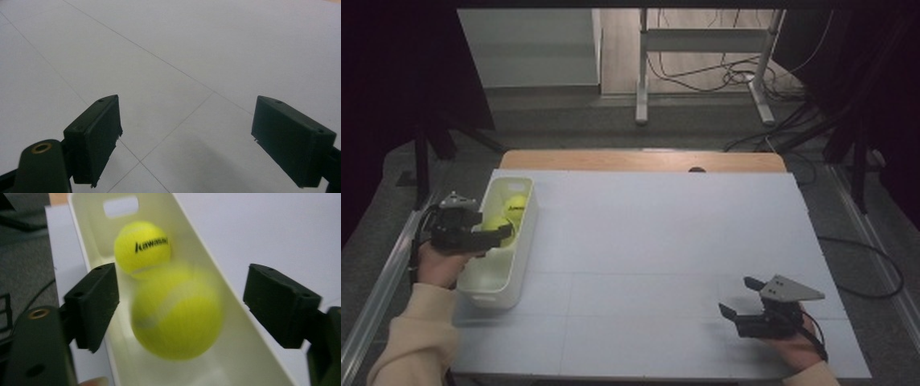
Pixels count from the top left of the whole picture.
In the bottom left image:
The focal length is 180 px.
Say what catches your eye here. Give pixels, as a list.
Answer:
- blurred tennis ball (177, 313)

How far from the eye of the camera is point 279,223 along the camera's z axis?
1.002ft

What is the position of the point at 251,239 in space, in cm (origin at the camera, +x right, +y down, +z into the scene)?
(13.1, -8.2, 28.3)

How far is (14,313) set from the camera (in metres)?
0.894

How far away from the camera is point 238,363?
0.151 m

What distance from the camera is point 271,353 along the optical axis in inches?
4.47

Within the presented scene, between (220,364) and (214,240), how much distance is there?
0.184m

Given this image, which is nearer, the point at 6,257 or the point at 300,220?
the point at 300,220

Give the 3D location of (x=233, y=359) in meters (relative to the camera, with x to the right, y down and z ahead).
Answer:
(0.057, 0.063, 0.156)

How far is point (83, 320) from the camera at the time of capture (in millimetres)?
72

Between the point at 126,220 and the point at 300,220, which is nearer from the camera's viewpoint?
the point at 126,220

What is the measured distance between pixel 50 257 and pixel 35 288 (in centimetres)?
21.5

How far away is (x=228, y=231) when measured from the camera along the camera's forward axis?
288 millimetres

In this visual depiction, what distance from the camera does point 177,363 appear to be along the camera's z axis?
192 mm

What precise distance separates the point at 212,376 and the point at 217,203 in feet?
0.944

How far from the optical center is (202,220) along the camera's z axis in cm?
29.5

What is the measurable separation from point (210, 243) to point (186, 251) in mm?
118

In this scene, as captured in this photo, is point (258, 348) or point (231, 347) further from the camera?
point (231, 347)
